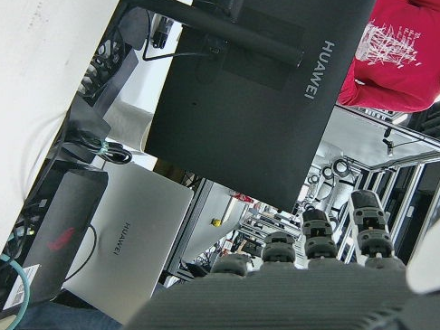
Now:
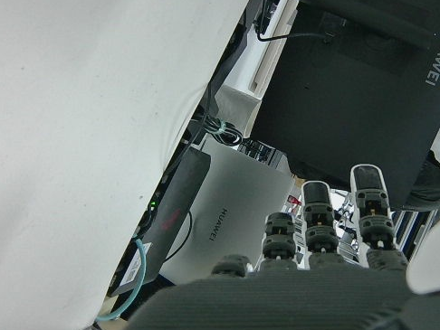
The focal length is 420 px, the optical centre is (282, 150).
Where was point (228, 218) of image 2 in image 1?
[131, 232]
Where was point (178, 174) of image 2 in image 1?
[60, 196]
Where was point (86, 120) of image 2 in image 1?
out of view
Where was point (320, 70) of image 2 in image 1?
[206, 87]
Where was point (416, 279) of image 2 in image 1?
on the gripper
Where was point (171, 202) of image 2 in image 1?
[58, 223]
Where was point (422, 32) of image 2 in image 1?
[290, 50]
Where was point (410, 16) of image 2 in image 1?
[288, 33]
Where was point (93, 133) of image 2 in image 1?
out of view
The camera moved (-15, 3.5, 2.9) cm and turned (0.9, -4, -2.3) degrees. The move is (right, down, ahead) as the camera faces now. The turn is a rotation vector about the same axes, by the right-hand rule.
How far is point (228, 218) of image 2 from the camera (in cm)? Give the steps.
Same point in image 1: (131, 232)
Lens distortion: small
Without the rotation = (131, 232) rotated by (-0.9, 4, 2.3) degrees = (160, 232)
Parallax in x = 160 − 228 = -68 px
Pixels from centre = 160 − 282 = -122 px
Depth = (focal length × move right − pixels from centre × move ahead) / parallax = (420 × (-15) − (-122) × 2.9) / (-68) = (-6300 − (-353.8)) / (-68) = -5946.2 / (-68) = 87.4 cm
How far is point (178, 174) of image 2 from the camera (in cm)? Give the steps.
Same point in image 1: (60, 196)
Lens distortion: small
Without the rotation = (60, 196) rotated by (-0.9, 4, 2.3) degrees = (94, 193)
Parallax in x = 94 − 178 = -84 px
Pixels from centre = 94 − 282 = -188 px
Depth = (focal length × move right − pixels from centre × move ahead) / parallax = (420 × (-15) − (-188) × 2.9) / (-84) = (-6300 − (-545.2)) / (-84) = -5754.8 / (-84) = 68.5 cm
